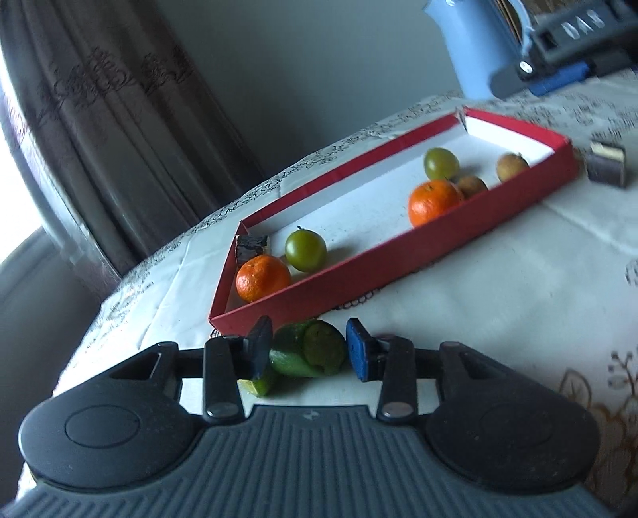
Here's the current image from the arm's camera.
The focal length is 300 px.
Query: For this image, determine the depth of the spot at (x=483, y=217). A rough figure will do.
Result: About 170 mm
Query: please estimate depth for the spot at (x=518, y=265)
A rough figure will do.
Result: About 146 mm
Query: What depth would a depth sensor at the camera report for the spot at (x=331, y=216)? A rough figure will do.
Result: About 318 mm
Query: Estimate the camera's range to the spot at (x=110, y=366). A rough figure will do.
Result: About 300 mm
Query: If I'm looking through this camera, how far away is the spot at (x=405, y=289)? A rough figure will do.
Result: About 182 mm
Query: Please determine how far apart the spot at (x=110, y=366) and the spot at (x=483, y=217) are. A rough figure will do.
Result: About 428 mm
